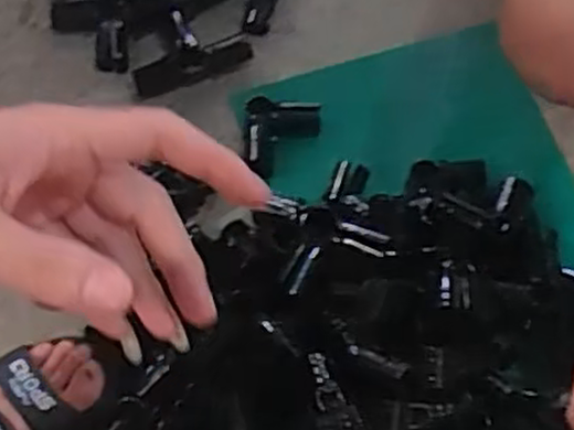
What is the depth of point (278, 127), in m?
0.868
